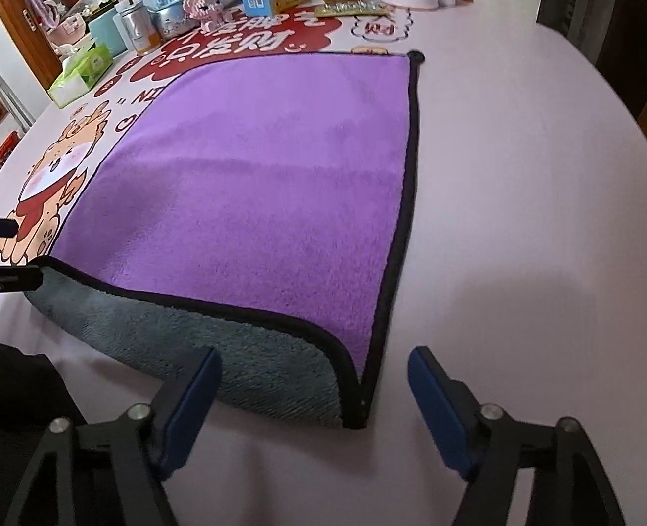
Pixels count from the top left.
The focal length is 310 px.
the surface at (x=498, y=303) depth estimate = 0.149 m
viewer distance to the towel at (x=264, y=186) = 0.193 m
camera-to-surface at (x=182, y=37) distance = 0.400 m
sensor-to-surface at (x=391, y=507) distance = 0.109 m
